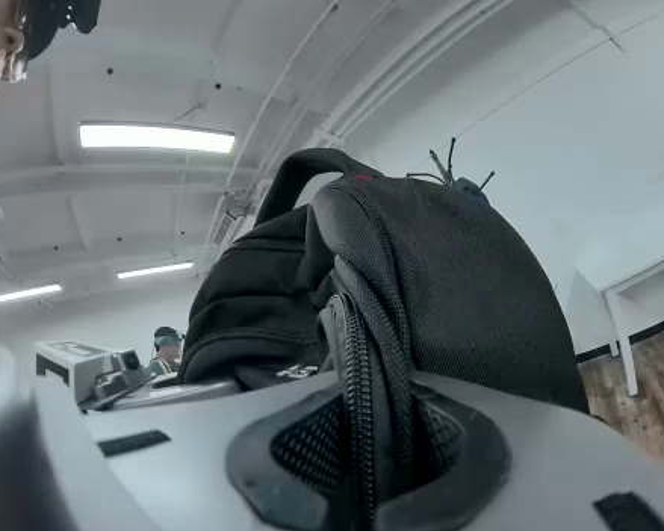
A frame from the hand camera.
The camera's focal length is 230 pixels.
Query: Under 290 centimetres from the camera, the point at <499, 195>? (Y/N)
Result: Y
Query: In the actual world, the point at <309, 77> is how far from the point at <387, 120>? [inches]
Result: approx. 41.0 inches
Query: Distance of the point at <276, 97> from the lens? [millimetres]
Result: approx. 2290 millimetres
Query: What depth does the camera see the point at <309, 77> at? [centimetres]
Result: approx. 216.8 centimetres
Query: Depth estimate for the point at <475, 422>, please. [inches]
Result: approx. 2.2 inches
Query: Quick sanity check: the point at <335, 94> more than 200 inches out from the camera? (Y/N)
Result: N
